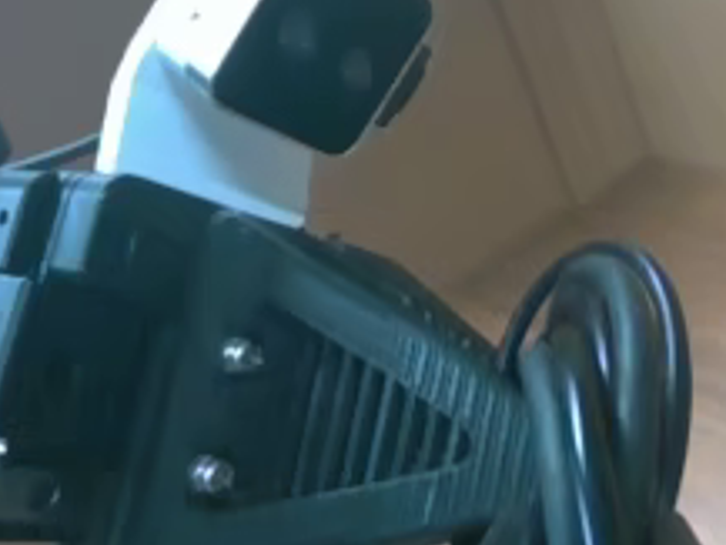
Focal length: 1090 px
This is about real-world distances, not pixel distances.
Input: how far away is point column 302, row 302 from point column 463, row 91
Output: About 0.906 m, straight-line.
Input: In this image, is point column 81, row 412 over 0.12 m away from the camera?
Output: yep
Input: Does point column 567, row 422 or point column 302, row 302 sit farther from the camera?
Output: Point column 302, row 302 sits farther back.
